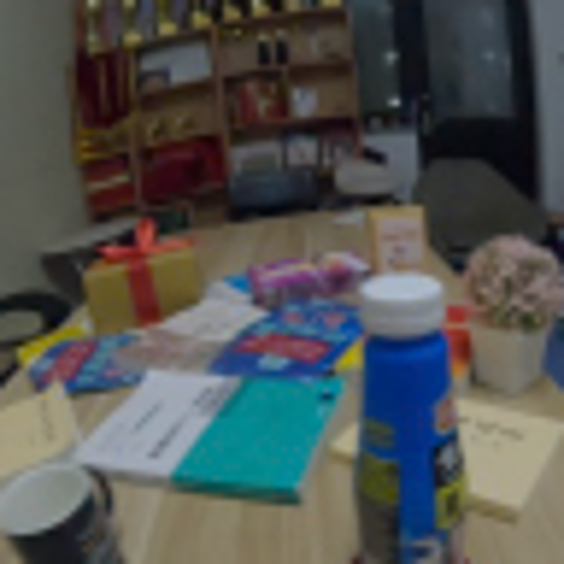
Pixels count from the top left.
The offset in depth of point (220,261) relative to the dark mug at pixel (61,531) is 1.00 meters.
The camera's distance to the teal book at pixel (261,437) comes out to 0.48 meters.
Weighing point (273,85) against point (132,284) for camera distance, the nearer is point (132,284).
